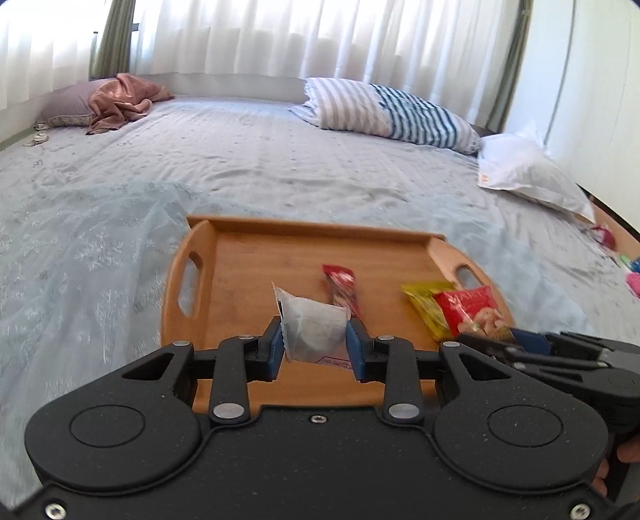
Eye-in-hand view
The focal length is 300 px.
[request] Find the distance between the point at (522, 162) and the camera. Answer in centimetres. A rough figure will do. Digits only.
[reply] 87
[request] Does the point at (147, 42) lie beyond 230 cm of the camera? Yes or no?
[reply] no
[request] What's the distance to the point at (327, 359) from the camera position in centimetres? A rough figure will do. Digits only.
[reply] 14
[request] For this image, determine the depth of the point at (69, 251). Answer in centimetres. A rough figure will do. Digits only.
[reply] 27
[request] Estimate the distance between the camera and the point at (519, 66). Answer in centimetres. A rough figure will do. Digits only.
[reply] 128
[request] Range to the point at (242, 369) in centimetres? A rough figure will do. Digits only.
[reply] 8
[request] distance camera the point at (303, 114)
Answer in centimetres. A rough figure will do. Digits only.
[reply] 118
